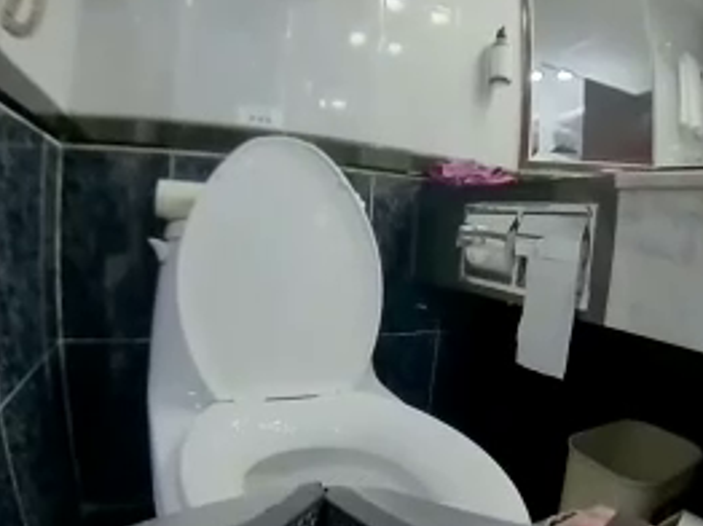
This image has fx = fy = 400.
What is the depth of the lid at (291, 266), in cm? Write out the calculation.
Actual size: about 34.2 cm
Endpoints: (181, 276), (377, 259)
Apparent size = sqrt((377 - 181)^2 + (276 - 259)^2) = 197 px
Depth = focal length * actual size / apparent size = 400 * 34.2 / 197 = 69.4 cm
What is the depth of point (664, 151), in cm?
94.0
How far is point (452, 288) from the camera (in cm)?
89.0
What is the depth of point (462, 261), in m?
0.856
